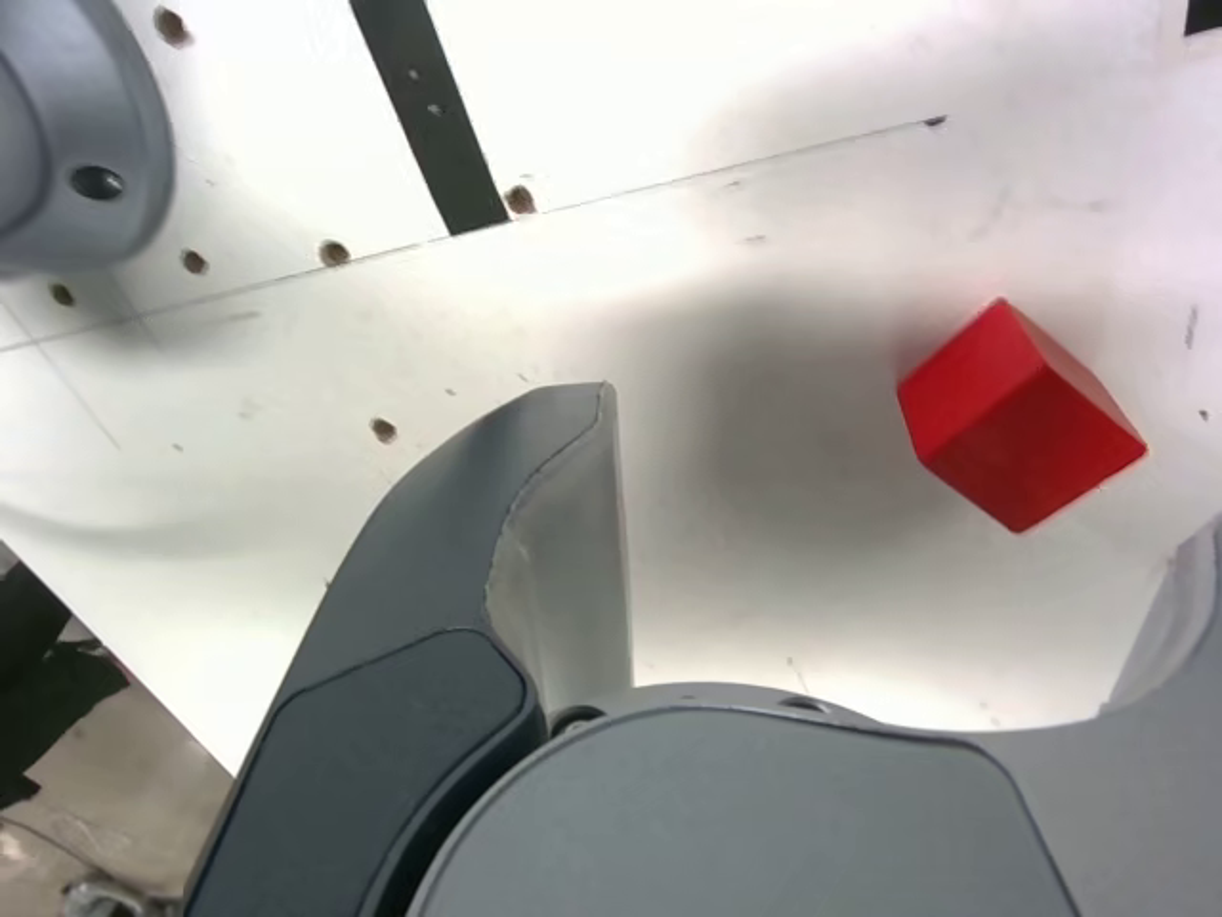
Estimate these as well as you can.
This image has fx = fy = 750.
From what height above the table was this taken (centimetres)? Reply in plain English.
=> It's 20.9 cm up.
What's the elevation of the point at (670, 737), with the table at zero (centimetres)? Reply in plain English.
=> It's 17.5 cm up.
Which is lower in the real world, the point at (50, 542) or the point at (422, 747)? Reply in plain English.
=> The point at (50, 542) is lower.
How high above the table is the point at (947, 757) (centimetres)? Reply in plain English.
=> It's 17.5 cm up.
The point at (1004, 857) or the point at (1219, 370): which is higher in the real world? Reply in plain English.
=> It's the point at (1004, 857).
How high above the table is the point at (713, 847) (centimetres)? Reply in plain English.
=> It's 18.3 cm up.
